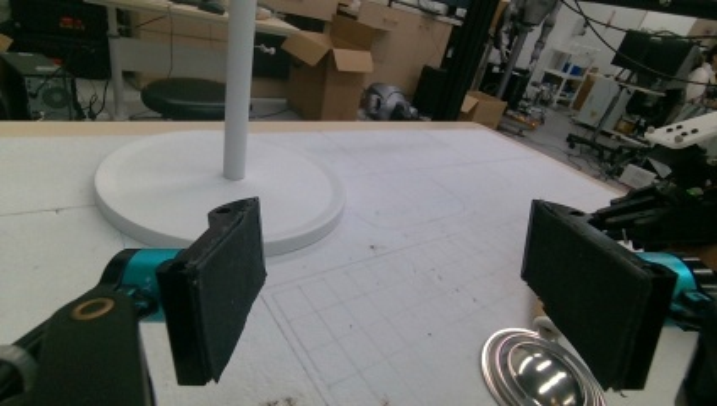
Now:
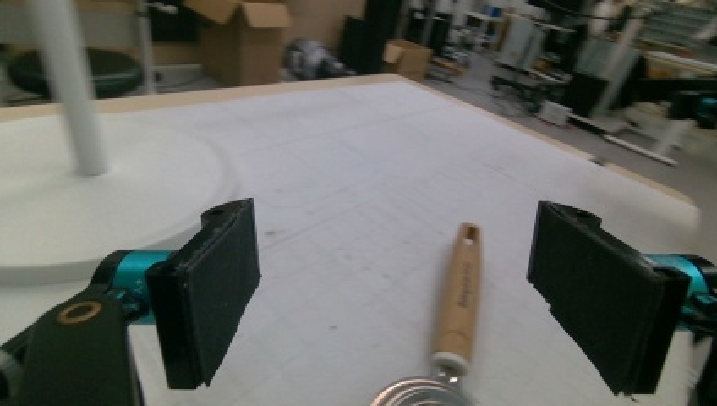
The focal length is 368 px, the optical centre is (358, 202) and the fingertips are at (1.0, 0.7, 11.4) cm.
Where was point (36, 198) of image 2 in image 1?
[197, 192]
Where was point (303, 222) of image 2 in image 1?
[400, 242]
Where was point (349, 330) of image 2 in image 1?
[443, 339]
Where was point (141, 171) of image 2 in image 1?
[269, 181]
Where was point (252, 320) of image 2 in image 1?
[361, 317]
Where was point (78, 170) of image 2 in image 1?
[225, 173]
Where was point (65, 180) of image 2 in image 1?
[215, 180]
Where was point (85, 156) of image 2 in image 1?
[232, 163]
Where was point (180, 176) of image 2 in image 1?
[299, 189]
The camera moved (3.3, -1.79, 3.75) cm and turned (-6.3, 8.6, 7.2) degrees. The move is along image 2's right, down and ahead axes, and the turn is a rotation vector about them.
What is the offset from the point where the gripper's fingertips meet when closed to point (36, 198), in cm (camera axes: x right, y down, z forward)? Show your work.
Match in image 1: (197, 192)
Lens distortion: small
With the camera's turn undone = (197, 192) rotated by (6.3, -8.6, -7.2) degrees = (122, 175)
Disparity in x = 122 − 36 = 86 px
Pixels from centre = 122 − 358 = -236 px
Depth = (focal length × move right − pixels from centre × move ahead) ÷ disparity = (368 × 3.3 − (-236) × 3.75) ÷ 86 = (1214.4 − (-885)) ÷ 86 = 2099.4 ÷ 86 = 24.4 cm
Right of the camera ≈ -21.6 cm
Down from the camera ≈ -0.3 cm
From the fingertips = (right, down, depth) − fingertips = (-21.6, -0.3, 24.4) − (1.0, 0.7, 11.4) = (-22.6, -1.0, 13.0) cm
Between the fingers? no
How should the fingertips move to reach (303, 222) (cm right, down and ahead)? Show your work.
Match in image 1: (400, 242)
Lens distortion: small
With the camera's turn undone = (400, 242) rotated by (6.3, -8.6, -7.2) degrees = (347, 199)
Disparity in x = 347 − 303 = 44 px
Pixels from centre = 347 − 358 = -11 px
Depth = (focal length × move right − pixels from centre × move ahead) ÷ disparity = (368 × 3.3 − (-11) × 3.75) ÷ 44 = (1214.4 − (-41.25)) ÷ 44 = 1255.65 ÷ 44 = 28.5 cm
Right of the camera = (x − centre x) × depth ÷ focal length = (303 − 358) × 28.5 ÷ 368 = -4.3 cm
Down from the camera = (y − centre y) × depth ÷ focal length = (222 − 202) × 28.5 ÷ 368 = 1.5 cm
From the fingertips = (right, down, depth) − fingertips = (-4.3, 1.5, 28.5) − (1.0, 0.7, 11.4) = (-5.3, 0.8, 17.1) cm
Between the fingers? no
